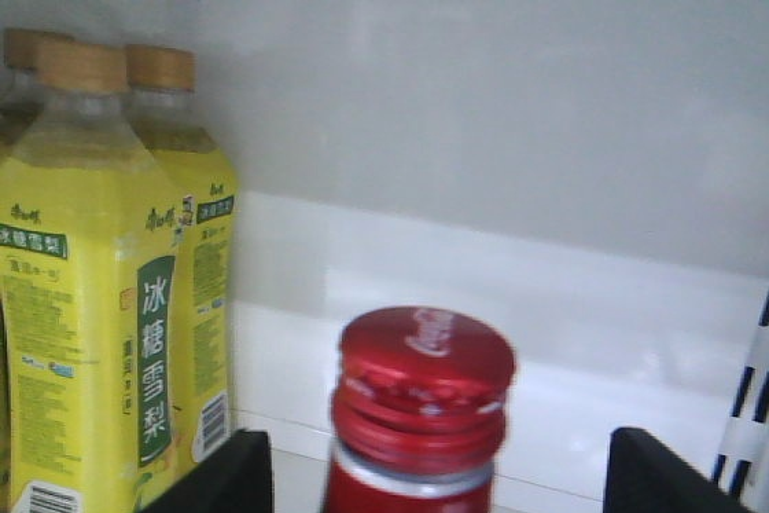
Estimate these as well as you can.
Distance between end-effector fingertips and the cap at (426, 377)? My estimate: 34 mm.
